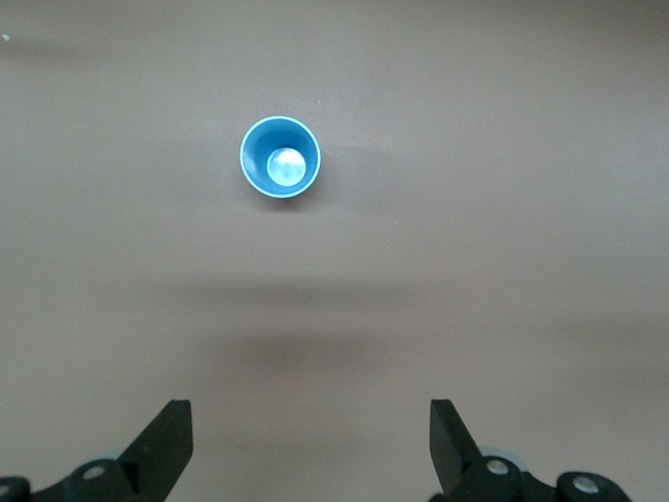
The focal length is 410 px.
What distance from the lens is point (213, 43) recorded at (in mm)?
479

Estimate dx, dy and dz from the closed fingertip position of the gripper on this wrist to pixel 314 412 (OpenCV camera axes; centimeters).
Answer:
(-2.2, 15.4, 39.2)

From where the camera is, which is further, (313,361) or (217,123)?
(313,361)

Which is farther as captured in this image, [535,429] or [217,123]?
[535,429]

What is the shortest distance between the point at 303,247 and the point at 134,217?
21.3cm

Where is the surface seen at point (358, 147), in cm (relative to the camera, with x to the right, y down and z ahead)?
(2.5, -13.5, 51.0)

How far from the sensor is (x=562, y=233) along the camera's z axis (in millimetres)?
547

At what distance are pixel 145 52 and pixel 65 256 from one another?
0.267 metres

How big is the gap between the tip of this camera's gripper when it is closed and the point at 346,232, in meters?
0.372

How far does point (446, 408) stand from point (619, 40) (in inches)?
23.44

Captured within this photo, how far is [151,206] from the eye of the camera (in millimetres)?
500

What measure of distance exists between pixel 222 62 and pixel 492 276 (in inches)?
17.33

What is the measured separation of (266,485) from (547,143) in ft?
1.980

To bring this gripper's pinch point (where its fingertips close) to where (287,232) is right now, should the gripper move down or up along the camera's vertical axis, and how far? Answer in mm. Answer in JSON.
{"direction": "up", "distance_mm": 91}

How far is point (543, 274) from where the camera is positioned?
554 mm

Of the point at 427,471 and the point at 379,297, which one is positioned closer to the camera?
the point at 379,297

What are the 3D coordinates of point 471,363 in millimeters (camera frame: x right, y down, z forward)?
(187, 151, 564)

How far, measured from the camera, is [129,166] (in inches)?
19.34

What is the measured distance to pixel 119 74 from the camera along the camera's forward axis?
1.558 ft

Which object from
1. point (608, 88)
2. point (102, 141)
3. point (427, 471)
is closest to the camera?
point (102, 141)

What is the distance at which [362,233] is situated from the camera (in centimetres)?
52.6

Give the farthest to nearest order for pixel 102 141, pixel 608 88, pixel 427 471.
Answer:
pixel 427 471, pixel 608 88, pixel 102 141

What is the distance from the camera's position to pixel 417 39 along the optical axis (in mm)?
496

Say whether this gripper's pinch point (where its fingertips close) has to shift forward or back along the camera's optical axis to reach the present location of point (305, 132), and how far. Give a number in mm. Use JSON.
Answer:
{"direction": "forward", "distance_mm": 250}

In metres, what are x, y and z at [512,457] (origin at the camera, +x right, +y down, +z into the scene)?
(0.258, 0.298, 0.593)

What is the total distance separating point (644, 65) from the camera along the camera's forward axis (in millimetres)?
523

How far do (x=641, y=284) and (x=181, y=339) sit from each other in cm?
63.9
